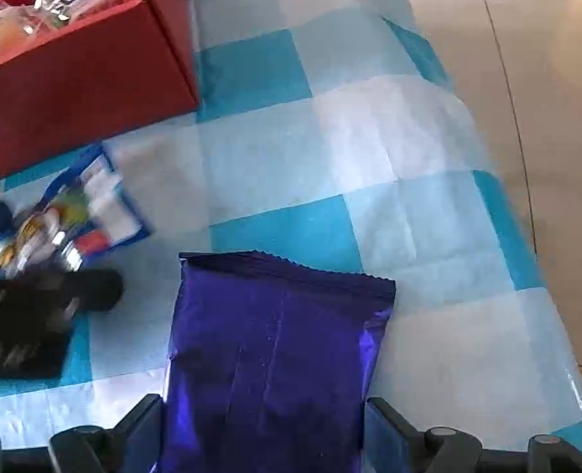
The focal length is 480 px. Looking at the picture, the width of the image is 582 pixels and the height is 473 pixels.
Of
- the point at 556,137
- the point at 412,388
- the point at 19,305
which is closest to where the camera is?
the point at 19,305

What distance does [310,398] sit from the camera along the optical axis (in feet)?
0.434

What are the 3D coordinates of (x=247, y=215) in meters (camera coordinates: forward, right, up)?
(0.196, -0.018, 0.009)

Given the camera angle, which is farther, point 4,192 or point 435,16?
point 435,16

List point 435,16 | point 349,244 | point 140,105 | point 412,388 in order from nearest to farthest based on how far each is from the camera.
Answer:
point 412,388 → point 349,244 → point 140,105 → point 435,16

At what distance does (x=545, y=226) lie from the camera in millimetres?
467

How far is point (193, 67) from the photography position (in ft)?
0.722

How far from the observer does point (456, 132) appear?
0.673 ft

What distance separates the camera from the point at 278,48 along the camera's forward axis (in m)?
0.237

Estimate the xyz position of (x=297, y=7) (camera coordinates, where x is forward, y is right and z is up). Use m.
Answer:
(0.251, 0.005, 0.130)

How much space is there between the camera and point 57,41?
0.166 meters

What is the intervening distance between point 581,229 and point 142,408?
0.500 metres

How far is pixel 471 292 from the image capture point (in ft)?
0.563

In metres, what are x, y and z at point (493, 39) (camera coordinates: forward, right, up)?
(0.598, 0.284, 0.284)

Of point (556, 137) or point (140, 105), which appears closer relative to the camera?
point (140, 105)

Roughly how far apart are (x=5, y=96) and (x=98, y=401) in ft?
0.456

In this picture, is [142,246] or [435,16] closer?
[142,246]

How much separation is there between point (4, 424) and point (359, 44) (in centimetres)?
24.4

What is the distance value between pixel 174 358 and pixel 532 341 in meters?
0.128

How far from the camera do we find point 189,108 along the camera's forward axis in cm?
22.1

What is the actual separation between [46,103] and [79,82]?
20 mm

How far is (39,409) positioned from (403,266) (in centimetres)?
15.7

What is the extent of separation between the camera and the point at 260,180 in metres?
0.202
